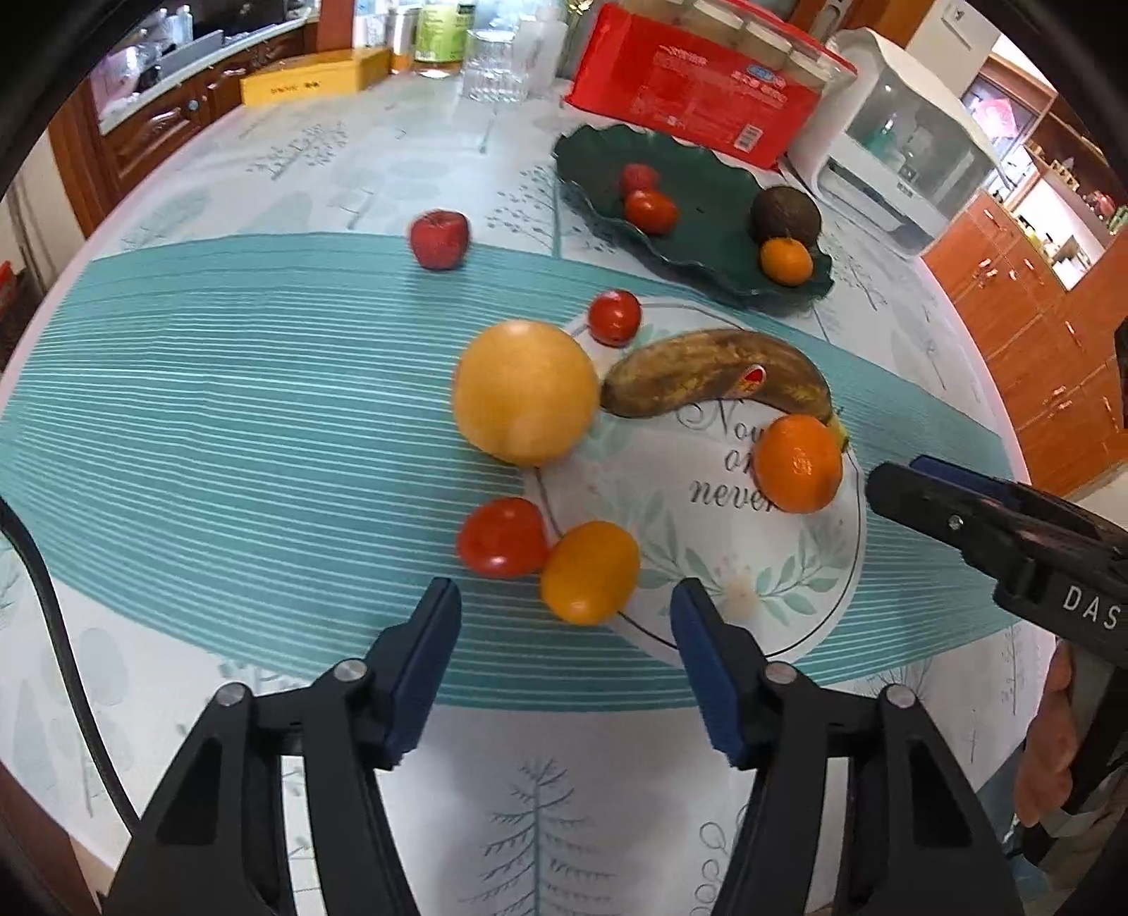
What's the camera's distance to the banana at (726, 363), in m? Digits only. 0.182
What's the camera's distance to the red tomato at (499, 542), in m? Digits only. 0.134
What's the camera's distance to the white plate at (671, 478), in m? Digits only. 0.185
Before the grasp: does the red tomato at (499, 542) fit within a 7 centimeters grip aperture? Yes.
